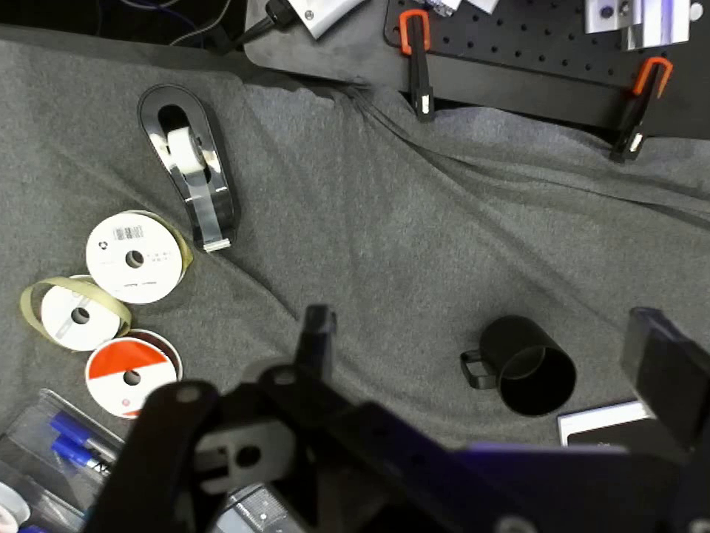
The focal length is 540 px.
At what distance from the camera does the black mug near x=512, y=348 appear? I'd say 57.1 cm.
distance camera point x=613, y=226 Estimated at 60.7 cm.
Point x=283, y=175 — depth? 59.4 cm from the camera.
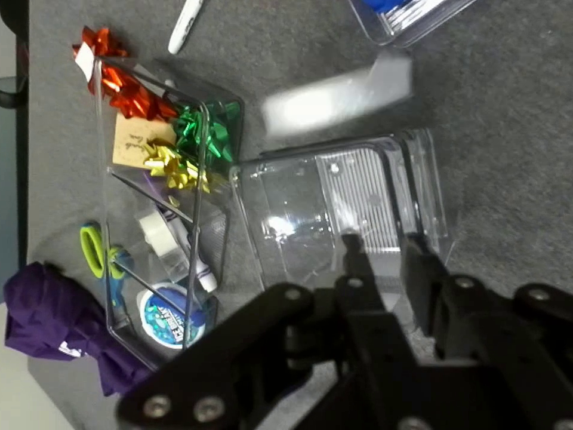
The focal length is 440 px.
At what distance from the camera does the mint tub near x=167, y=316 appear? I'd say 53.0 cm.
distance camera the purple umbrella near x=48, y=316 Estimated at 67.8 cm.
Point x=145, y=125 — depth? 42.4 cm from the camera.
